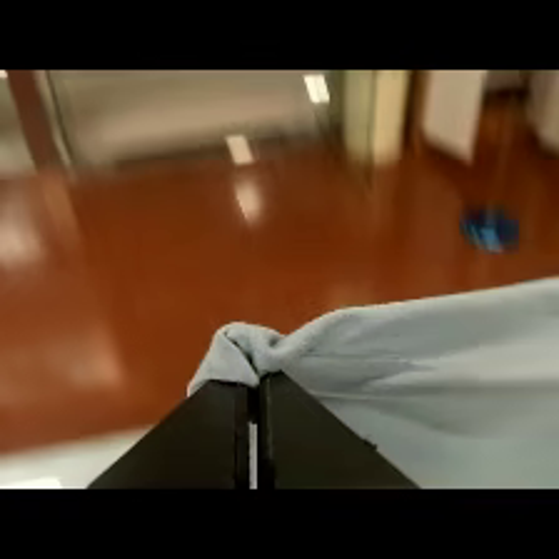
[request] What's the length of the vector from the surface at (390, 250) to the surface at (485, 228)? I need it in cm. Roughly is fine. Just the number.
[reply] 19
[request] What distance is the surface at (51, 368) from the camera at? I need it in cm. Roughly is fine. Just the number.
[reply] 87
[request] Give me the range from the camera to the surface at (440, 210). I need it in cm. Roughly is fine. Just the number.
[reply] 115
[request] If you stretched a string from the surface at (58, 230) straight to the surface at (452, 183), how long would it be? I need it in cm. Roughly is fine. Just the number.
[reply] 79
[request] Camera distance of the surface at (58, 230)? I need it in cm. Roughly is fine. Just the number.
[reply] 114
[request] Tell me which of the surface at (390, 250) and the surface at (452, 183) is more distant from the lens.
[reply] surface at (452, 183)
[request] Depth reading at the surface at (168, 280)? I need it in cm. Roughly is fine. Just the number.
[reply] 102
